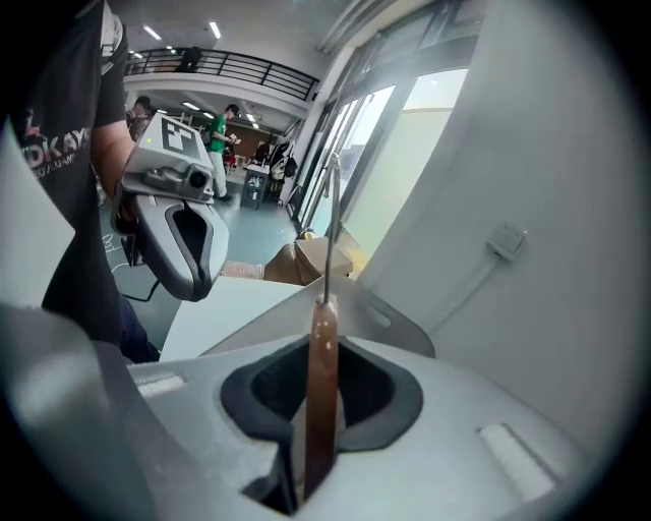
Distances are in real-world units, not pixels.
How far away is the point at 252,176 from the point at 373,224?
2.361 metres

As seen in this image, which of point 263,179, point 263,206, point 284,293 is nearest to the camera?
point 284,293

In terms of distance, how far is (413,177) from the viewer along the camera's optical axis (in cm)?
88.5

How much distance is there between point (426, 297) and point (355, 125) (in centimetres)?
218.5

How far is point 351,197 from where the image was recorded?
4.797ft

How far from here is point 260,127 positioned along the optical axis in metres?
3.611

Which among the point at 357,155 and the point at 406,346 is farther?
the point at 357,155

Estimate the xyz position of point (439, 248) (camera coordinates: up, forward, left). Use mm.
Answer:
(30, 427, -366)

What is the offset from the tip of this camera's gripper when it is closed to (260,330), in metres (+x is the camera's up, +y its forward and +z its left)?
(-0.035, 0.062, 0.072)

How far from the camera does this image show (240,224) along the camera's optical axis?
226.7 cm

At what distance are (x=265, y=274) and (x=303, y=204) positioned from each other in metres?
2.309

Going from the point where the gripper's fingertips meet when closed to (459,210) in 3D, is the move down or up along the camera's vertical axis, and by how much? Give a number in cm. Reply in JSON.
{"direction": "up", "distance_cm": 20.1}

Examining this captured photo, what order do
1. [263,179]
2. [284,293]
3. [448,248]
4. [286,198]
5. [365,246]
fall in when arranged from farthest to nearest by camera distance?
[286,198] → [263,179] → [365,246] → [284,293] → [448,248]

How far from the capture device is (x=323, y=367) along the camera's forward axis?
2.83 inches

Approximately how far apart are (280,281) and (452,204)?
0.812 m

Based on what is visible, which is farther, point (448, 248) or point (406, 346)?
point (448, 248)

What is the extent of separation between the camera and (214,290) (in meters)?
0.416

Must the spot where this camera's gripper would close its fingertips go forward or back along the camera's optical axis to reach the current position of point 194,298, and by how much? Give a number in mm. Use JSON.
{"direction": "back", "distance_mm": 21}

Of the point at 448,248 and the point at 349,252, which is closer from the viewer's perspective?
the point at 448,248

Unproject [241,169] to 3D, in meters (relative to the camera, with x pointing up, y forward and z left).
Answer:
(2.536, 3.710, 2.416)

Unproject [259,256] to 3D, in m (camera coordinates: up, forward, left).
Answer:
(0.013, 1.857, 0.840)

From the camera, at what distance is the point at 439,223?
0.431 meters

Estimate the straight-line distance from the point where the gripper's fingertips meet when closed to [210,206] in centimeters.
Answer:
17.2

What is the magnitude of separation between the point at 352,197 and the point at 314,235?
55.7 centimetres

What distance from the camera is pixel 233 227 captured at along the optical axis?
2124mm

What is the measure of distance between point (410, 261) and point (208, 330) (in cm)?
66.6

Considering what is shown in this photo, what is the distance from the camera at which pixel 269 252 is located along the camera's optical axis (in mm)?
1993
